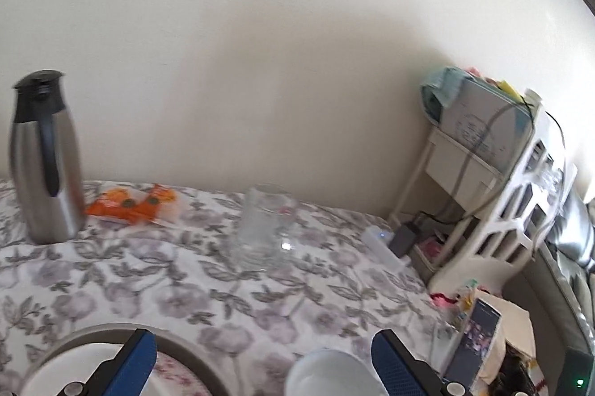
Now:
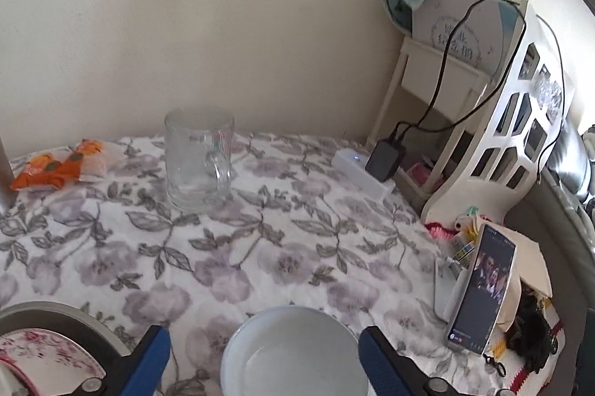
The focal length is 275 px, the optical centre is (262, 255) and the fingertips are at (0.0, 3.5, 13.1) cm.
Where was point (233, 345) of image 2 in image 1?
[294, 371]
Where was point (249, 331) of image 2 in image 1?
[303, 364]
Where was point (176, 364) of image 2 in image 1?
[241, 384]
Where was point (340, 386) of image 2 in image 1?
out of view
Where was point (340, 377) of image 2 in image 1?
out of view
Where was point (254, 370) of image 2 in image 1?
[306, 390]
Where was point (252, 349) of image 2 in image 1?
[305, 376]
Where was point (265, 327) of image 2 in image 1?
[313, 362]
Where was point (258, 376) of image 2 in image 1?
[308, 393]
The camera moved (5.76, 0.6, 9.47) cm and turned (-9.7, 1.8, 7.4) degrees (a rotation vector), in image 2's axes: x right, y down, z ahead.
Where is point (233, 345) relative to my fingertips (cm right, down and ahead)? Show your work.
Match in image 1: (294, 371)
Lens distortion: too large to triangulate
Depth by eye ≈ 19.3 cm
Right of the camera ≈ -2.1 cm
Down from the camera ≈ 6.6 cm
Offset = (right, down, depth) − fingertips = (-2.1, 6.6, 19.3) − (0.0, 3.5, 13.1) = (-2.1, 3.1, 6.2) cm
Between the fingers? no
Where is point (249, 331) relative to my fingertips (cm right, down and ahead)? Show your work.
Match in image 1: (303, 364)
Lens distortion: too large to triangulate
Depth by eye ≈ 20.6 cm
Right of the camera ≈ -1.0 cm
Down from the camera ≈ 5.9 cm
Offset = (right, down, depth) − fingertips = (-1.0, 5.9, 20.6) − (0.0, 3.5, 13.1) = (-1.0, 2.4, 7.5) cm
Between the fingers? no
